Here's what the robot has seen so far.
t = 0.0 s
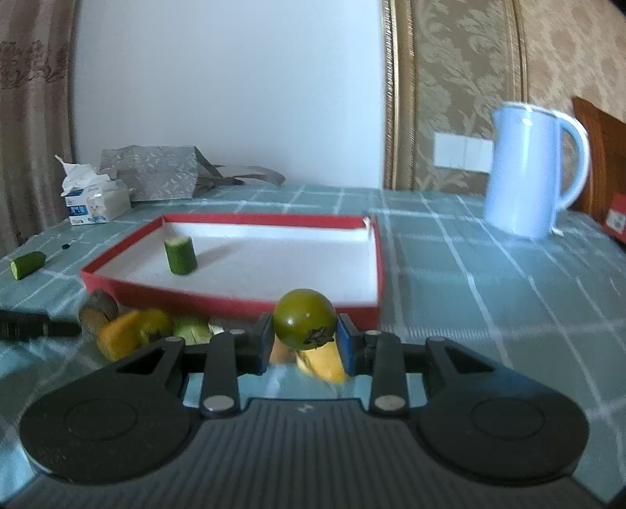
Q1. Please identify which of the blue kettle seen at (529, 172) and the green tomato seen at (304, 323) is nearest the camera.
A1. The green tomato

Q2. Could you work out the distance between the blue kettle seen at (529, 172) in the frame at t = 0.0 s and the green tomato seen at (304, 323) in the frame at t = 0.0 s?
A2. 481 millimeters

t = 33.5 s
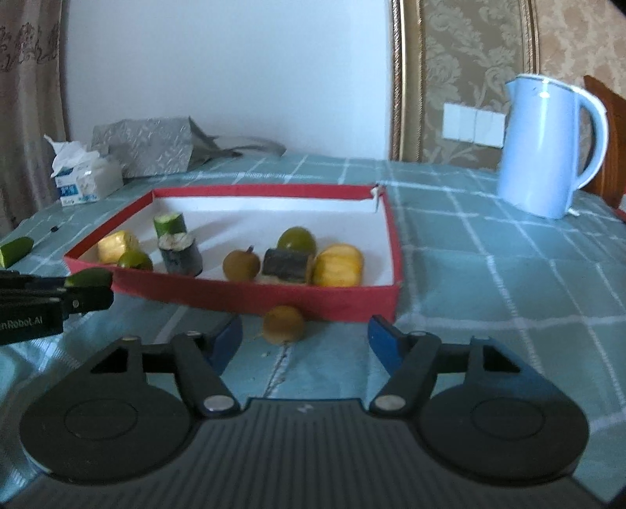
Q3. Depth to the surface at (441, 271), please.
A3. 249 millimeters

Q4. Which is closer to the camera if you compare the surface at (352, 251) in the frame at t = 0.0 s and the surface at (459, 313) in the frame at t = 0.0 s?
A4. The surface at (459, 313) in the frame at t = 0.0 s

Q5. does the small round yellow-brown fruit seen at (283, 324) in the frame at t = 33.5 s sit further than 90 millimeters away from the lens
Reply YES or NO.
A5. YES

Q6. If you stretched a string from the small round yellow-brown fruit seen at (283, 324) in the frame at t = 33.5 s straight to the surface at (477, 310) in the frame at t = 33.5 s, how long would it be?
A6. 154 millimeters

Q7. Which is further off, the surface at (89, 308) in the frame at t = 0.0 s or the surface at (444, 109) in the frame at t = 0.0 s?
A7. The surface at (444, 109) in the frame at t = 0.0 s

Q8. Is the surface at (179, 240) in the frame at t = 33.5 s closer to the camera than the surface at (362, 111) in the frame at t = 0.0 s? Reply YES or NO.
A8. YES

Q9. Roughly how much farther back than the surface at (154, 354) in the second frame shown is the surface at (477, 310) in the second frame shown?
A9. 127 millimeters

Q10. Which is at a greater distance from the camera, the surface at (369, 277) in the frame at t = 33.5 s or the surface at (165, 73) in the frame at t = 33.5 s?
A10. The surface at (165, 73) in the frame at t = 33.5 s

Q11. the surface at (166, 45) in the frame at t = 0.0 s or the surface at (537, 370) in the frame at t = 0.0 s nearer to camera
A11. The surface at (537, 370) in the frame at t = 0.0 s

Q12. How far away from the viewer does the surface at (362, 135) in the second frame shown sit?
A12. 742 millimeters

